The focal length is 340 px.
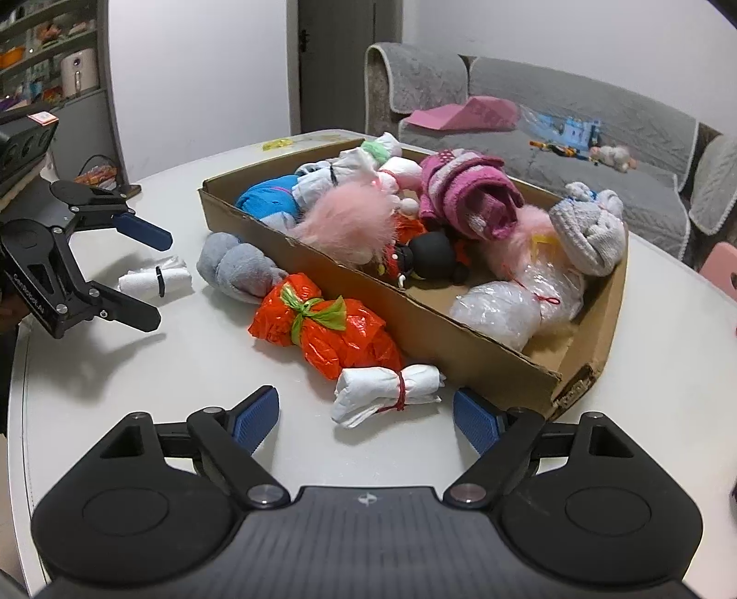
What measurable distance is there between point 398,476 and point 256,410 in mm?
67

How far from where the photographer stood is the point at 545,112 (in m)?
1.217

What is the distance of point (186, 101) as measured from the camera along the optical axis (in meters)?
1.122

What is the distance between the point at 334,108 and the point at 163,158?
56.67 inches

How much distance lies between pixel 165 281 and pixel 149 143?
54.69 inches

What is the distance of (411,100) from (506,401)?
1.467 meters

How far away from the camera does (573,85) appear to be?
1.074m

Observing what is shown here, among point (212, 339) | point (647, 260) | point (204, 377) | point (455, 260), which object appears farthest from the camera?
point (647, 260)

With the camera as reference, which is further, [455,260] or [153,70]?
[153,70]

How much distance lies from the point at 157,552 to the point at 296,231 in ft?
0.660

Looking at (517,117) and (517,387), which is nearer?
(517,387)

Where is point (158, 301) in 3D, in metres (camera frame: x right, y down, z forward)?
(-0.158, -0.011, 0.227)

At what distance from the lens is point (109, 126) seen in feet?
4.324

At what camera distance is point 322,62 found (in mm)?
1995

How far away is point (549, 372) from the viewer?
11.9 centimetres

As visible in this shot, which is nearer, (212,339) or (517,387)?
(517,387)

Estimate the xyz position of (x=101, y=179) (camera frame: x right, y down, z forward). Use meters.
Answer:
(-1.365, -0.705, 1.270)

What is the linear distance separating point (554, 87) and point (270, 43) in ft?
4.381

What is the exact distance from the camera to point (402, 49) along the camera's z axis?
114.3cm

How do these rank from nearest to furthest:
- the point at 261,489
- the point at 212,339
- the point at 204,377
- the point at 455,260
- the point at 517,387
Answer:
the point at 261,489
the point at 517,387
the point at 204,377
the point at 212,339
the point at 455,260

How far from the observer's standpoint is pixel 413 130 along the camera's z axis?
3.991 feet

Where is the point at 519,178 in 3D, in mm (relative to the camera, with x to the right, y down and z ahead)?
(498, -450, 984)

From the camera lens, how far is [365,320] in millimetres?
161
